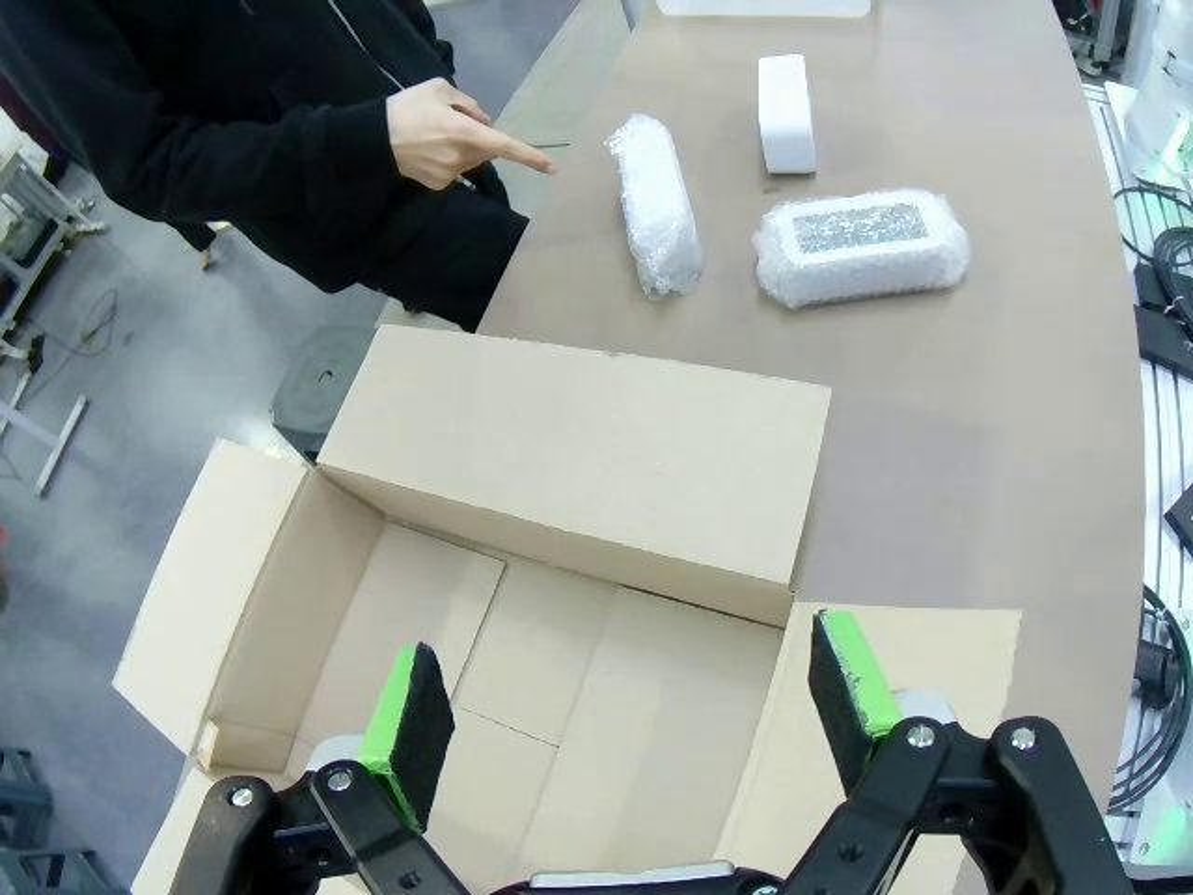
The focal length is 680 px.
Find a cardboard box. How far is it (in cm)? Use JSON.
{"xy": [578, 467], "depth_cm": 40.4}
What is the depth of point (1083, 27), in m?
1.445
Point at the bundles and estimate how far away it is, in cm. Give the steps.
Position in the image: (655, 202)
Edges: (623, 212), (689, 197)
Size in pixels = sqrt((689 - 623)^2 + (212 - 197)^2) = 68 px
Real size: about 5.5 cm
Distance = focal length * real size / size in pixels = 680 * 5.5 / 68 = 55.0 cm
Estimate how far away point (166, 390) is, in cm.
227.0
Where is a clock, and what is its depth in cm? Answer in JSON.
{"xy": [787, 110], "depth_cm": 54.6}
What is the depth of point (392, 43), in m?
0.608
